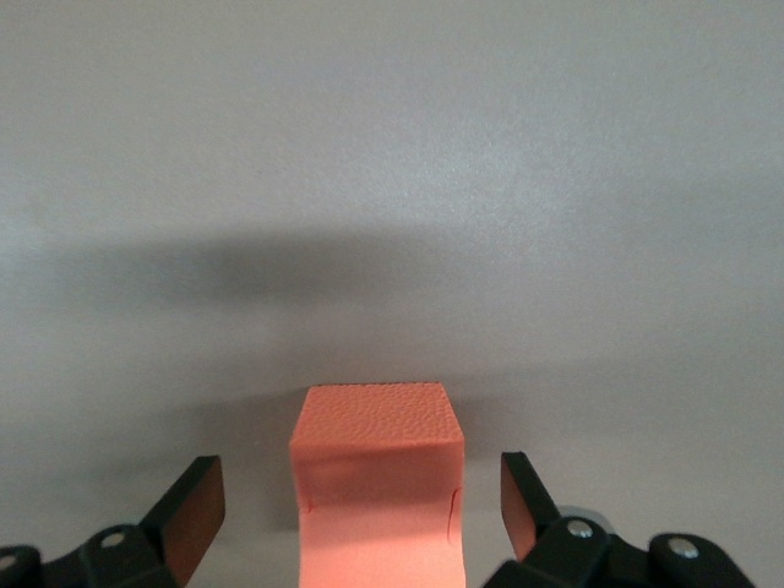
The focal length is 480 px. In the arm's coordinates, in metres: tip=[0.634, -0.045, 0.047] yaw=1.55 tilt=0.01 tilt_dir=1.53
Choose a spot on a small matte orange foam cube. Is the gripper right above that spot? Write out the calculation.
Small matte orange foam cube: at (376, 447)
Where the gripper would land: (363, 468)
Offset right in the picture ≈ 0.005 m
Offset up in the picture ≈ 0.012 m
Picture right, in the arm's axes = (cos(yaw), sin(yaw)) = (cos(1.55), sin(1.55)) = (0.021, 1.000)
Picture up, in the arm's axes = (-sin(yaw), cos(yaw)) = (-1.000, 0.021)
Move = offset right × picture right + offset up × picture up = 0.005 × (0.021, 1.000) + 0.012 × (-1.000, 0.021) = (-0.012, 0.005) m
New position = tip + move = (0.634, -0.045) + (-0.012, 0.005) = (0.622, -0.040) m
Distance to move = √((-0.012)² + 0.005²) = 0.013 m
Lined up (within 0.02 m)? 0.013 < 0.02, so yes
